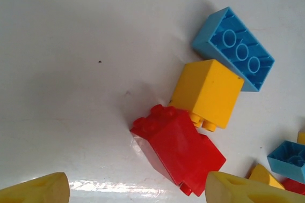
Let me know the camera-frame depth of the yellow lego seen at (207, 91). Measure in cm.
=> 14 centimetres
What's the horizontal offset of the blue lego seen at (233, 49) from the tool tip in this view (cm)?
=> Right: 7 centimetres
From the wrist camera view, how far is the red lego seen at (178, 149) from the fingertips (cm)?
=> 5 centimetres
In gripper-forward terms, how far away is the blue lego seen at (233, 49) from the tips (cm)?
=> 9 centimetres
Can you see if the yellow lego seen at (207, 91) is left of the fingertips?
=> Nope
